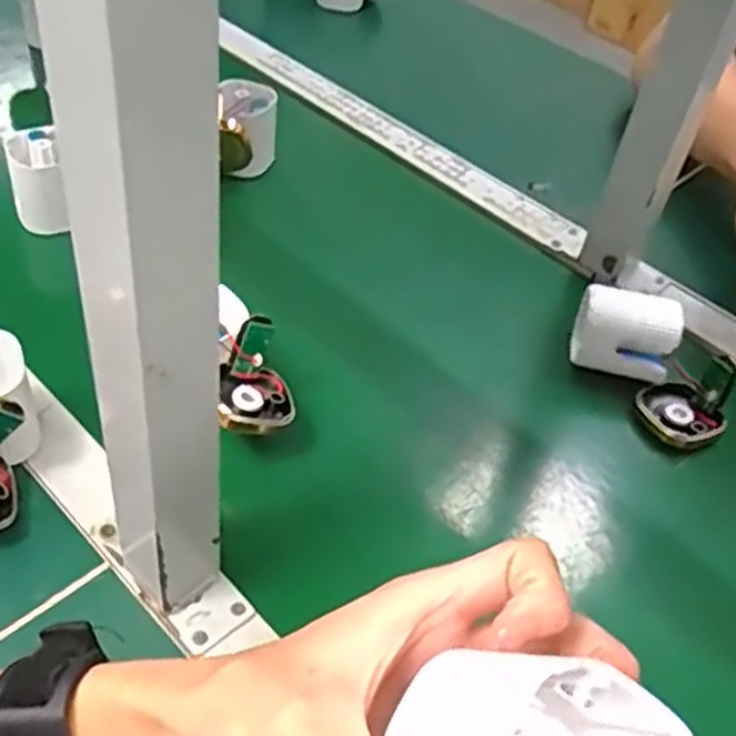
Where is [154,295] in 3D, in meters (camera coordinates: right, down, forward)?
(-0.075, -0.025, 0.290)

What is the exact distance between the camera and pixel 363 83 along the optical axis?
1033 millimetres

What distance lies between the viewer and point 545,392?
63.4cm

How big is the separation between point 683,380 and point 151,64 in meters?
0.482

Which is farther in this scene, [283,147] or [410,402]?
[283,147]

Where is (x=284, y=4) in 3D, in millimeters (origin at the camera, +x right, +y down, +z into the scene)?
(-106, -461, 1060)

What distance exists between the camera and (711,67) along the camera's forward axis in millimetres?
568

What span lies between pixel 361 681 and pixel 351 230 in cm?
52.2

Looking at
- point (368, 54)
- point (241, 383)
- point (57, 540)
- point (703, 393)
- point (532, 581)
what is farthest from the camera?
point (368, 54)

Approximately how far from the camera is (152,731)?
25.6cm

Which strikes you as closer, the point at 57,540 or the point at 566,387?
the point at 57,540

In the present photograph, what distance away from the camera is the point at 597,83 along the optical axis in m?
0.874

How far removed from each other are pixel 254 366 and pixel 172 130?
282 millimetres

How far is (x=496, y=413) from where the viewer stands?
629 mm

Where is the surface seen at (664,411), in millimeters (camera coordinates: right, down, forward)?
(209, 30, 598)

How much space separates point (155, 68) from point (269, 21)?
91.6 cm

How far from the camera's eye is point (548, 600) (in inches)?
9.48

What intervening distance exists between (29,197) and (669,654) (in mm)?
623

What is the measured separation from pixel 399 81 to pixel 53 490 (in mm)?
703

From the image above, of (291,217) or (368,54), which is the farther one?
(368,54)

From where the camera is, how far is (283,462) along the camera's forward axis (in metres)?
0.538

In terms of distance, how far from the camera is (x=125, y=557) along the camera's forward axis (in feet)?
1.510

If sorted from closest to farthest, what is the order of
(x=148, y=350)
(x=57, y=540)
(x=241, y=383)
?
(x=148, y=350), (x=57, y=540), (x=241, y=383)
